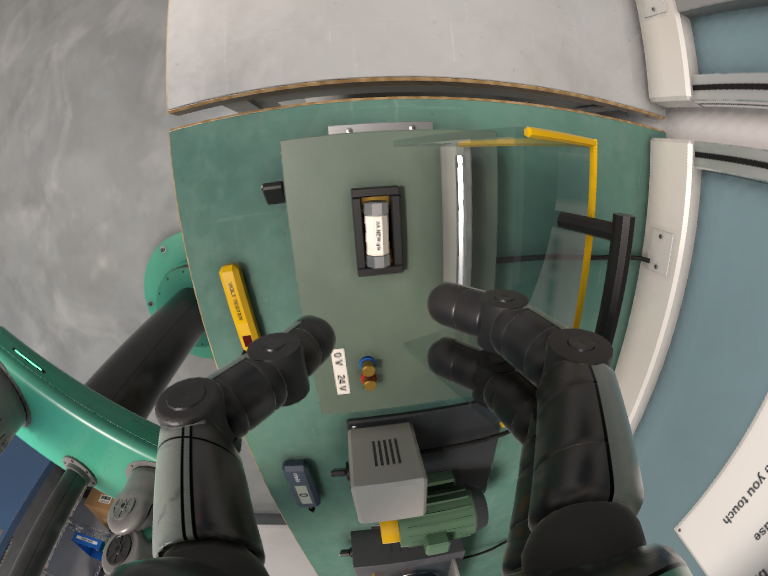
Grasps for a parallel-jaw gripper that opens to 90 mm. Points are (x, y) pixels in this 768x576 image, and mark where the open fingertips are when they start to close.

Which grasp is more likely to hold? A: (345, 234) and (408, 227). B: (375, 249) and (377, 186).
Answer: A

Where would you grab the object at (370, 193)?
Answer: [[341, 234], [412, 228]]

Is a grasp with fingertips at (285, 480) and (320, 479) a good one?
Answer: Yes

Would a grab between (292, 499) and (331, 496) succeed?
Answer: No

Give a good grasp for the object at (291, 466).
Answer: [[279, 480], [326, 477]]

